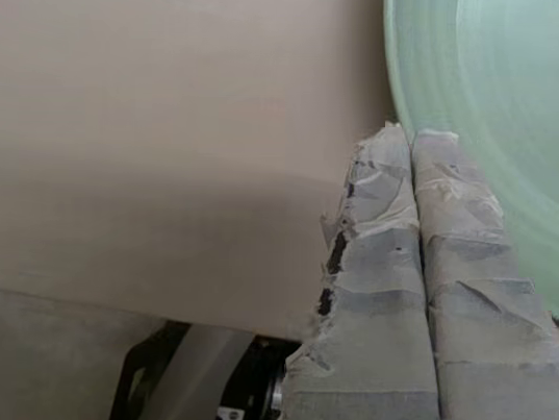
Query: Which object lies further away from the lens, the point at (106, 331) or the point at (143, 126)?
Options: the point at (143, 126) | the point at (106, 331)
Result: the point at (106, 331)
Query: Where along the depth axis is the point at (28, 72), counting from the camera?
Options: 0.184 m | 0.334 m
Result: 0.184 m
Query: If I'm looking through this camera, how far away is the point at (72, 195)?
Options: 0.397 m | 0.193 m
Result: 0.193 m
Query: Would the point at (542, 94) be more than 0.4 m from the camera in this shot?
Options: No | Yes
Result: No
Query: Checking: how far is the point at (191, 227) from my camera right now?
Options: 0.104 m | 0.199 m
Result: 0.199 m
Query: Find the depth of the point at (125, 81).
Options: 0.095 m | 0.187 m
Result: 0.187 m
